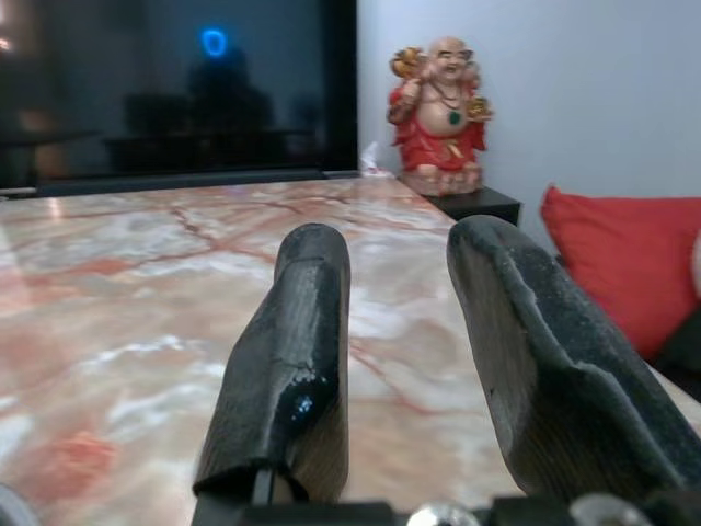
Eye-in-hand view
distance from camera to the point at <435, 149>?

The camera sees the point at <435, 149> at a depth of 141.3 cm.

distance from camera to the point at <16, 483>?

The camera sees the point at <16, 483> at a depth of 21.3 cm.

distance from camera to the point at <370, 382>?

The camera sees the point at <370, 382> at a depth of 27.9 cm.

